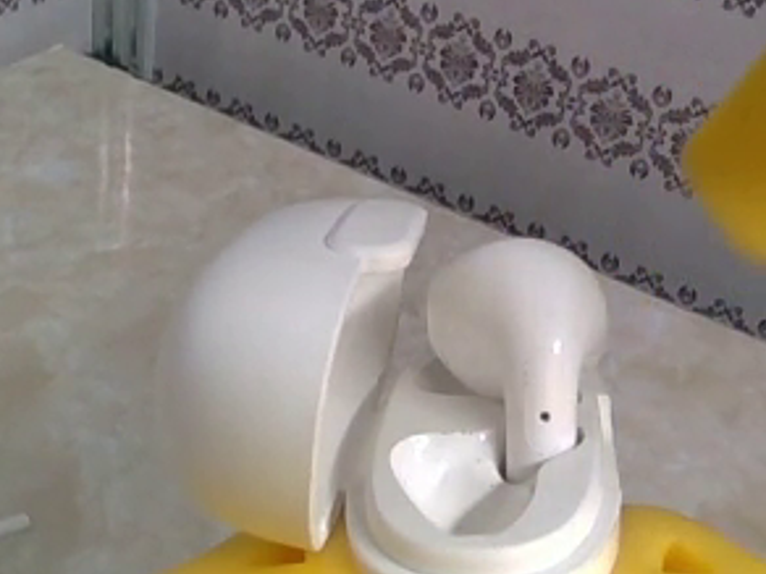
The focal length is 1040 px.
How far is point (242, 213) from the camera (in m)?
0.648
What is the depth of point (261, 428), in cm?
7.2
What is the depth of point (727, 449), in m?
0.546
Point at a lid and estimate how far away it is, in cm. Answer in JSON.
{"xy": [279, 342], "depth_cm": 7.3}
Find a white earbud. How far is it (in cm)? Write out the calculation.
Pixel: (520, 318)
Edge pixels: (477, 249), (578, 421)
Apparent size = √((578 − 477)² + (421 − 249)²) = 199 px
Real size ≈ 1.7 cm
Depth = focal length × real size / apparent size = 1040 × 1.7 / 199 = 8.9 cm
